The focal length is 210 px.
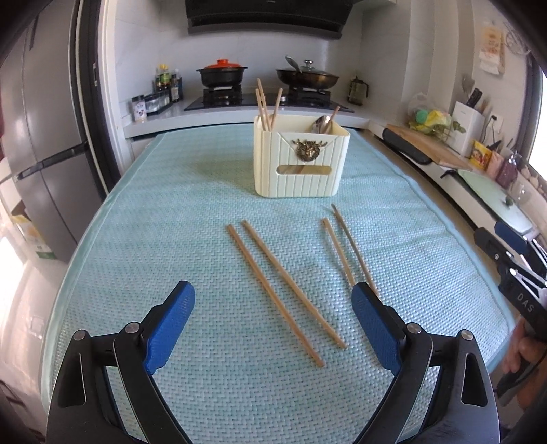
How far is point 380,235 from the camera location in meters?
0.318

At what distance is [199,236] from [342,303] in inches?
8.50

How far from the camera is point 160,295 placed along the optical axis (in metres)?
0.222

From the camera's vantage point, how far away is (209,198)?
0.368 m

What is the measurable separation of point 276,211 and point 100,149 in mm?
768

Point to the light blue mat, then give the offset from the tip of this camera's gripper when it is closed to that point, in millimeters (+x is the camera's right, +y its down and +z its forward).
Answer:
(191, 212), offset (-135, -58, 209)

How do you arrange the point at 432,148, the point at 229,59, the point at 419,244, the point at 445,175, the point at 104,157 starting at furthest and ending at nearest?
the point at 229,59
the point at 104,157
the point at 432,148
the point at 445,175
the point at 419,244

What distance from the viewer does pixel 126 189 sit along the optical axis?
38.6cm

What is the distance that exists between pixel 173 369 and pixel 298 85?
1.059m

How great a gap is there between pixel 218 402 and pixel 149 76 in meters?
1.267

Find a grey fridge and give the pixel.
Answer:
[41, 137]

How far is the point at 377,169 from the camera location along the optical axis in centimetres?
50.3

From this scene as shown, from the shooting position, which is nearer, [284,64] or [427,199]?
[427,199]

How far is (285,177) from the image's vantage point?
34.8 cm

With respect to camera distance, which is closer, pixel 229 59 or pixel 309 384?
pixel 309 384

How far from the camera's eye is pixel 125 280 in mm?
231

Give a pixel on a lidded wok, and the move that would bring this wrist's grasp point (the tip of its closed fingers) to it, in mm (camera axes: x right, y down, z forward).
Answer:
[306,77], offset (153, -693, 625)

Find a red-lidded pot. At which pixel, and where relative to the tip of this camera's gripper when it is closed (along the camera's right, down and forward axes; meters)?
(222, 72), offset (-0.217, -0.717, 0.604)

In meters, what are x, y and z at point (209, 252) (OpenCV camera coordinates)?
(-0.086, 0.035, 0.278)

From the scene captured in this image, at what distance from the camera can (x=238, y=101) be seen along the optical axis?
0.811 meters

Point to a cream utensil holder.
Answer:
[301,164]

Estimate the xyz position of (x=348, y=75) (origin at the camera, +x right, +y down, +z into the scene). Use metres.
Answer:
(0.498, -0.977, 1.050)
